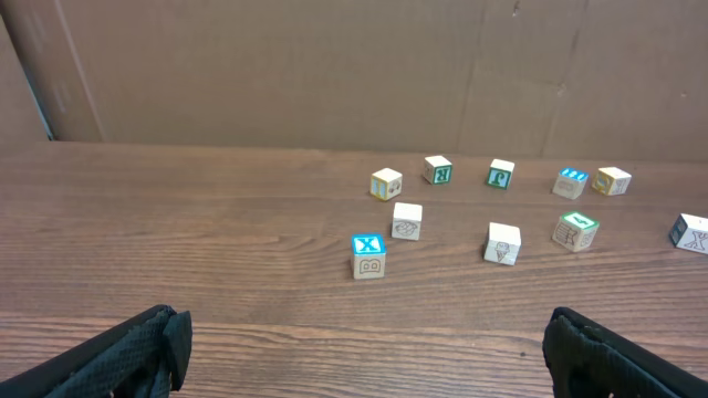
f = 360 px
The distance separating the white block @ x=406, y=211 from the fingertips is 31 centimetres.
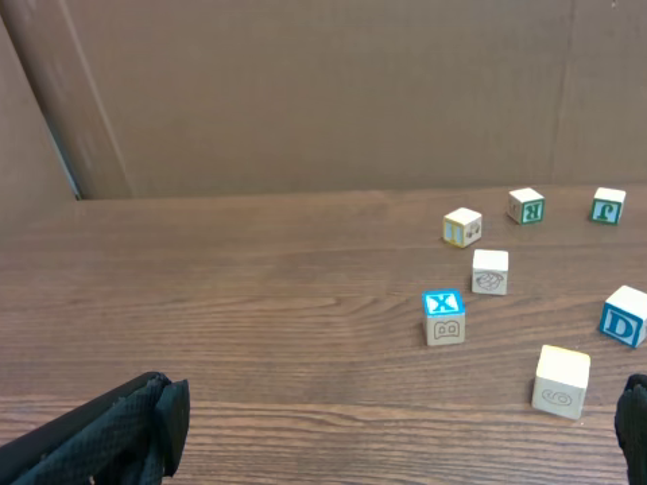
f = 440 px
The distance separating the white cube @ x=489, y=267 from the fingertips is 30 centimetres.
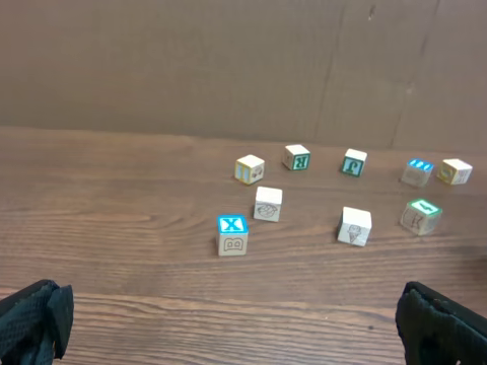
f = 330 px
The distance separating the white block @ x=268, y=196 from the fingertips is 31 centimetres.
